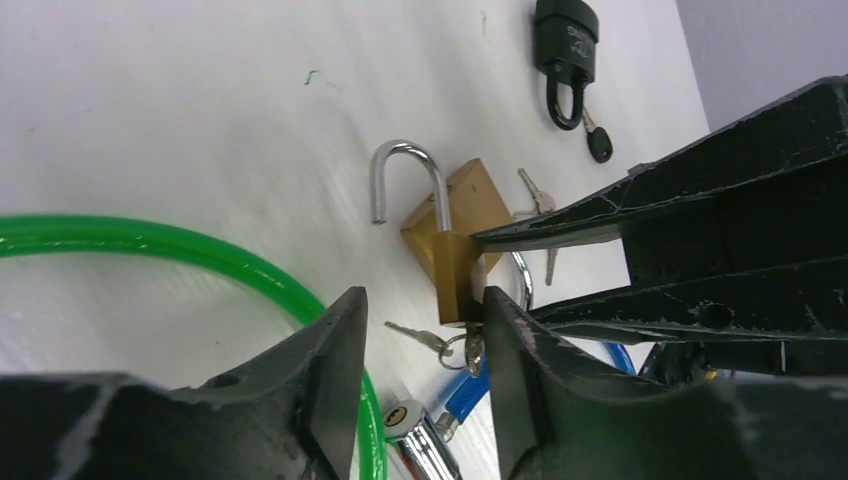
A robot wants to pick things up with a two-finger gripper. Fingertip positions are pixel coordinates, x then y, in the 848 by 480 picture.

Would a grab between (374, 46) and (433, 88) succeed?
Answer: No

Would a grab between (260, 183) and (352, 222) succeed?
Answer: No

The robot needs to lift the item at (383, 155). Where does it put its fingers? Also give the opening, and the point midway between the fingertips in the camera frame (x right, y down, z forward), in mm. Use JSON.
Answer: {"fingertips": [[359, 154], [430, 183]], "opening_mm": 43, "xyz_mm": [-17, -35, 212]}

